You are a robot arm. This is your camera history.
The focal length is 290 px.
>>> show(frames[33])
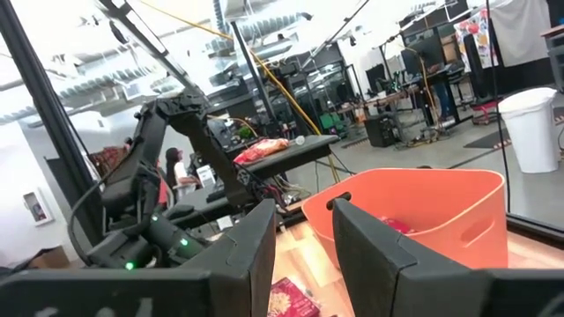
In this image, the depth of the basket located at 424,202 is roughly 0.472 metres.
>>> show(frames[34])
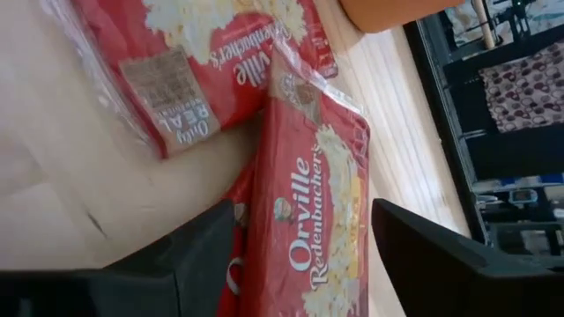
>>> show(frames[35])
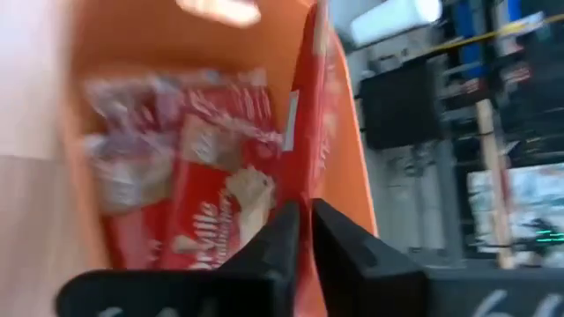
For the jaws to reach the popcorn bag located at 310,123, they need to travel 0.001 metres right, 0.031 metres up and 0.009 metres forward.
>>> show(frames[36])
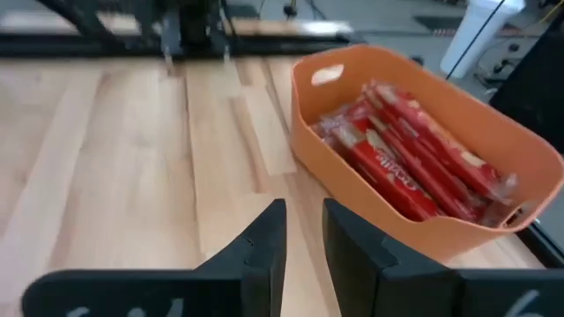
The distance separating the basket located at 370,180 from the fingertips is 0.217 metres.
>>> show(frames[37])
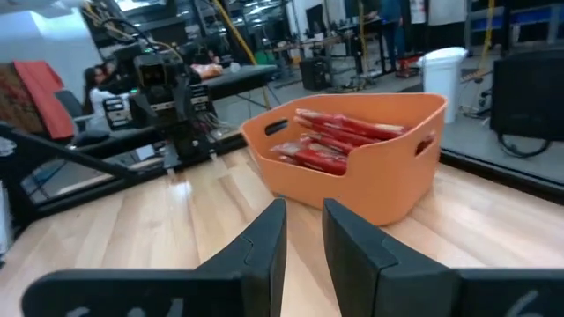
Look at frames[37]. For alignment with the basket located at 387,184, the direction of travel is right.
